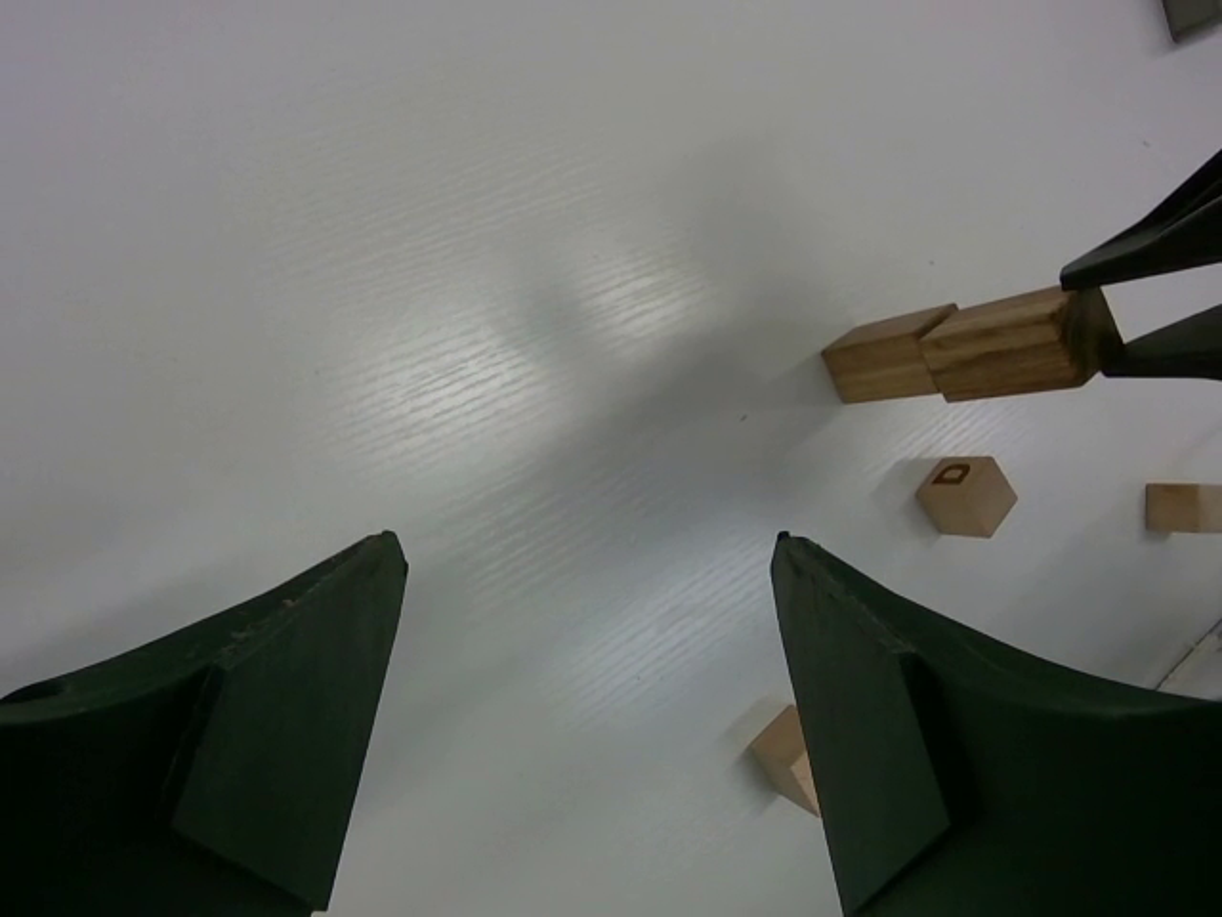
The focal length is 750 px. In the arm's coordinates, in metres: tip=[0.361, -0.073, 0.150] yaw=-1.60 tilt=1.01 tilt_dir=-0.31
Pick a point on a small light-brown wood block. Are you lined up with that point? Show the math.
Small light-brown wood block: at (965, 495)
Spot straight below the gripper: (446, 537)
Error right in the picture: about 0.247 m
Error up in the picture: about 0.015 m
Picture right, in the arm's axes = (cos(yaw), sin(yaw)) = (cos(-1.60), sin(-1.60)) = (-0.029, -1.000)
Picture up, in the arm's axes = (-sin(yaw), cos(yaw)) = (1.000, -0.029)
Move = error right * picture right + error up * picture up = 0.247 * (-0.029, -1.000) + 0.015 * (1.000, -0.029) = (0.008, -0.247) m
Target = tip + move = (0.361, -0.073) + (0.008, -0.247) = (0.369, -0.320) m
Distance to move = sqrt(0.008^2 + (-0.247)^2) = 0.247 m
Lined up (within 0.02 m)? 0.247 >= 0.02, so no
